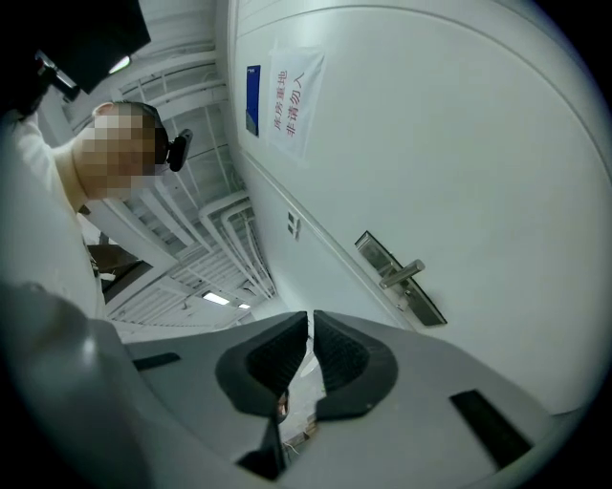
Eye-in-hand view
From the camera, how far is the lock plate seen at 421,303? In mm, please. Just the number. 364
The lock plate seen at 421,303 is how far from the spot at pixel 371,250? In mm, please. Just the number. 232
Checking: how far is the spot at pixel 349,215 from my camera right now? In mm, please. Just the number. 464
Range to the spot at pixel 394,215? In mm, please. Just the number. 337
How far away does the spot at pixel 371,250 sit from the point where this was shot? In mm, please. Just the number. 453
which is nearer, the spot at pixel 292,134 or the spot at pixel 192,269 spot at pixel 292,134
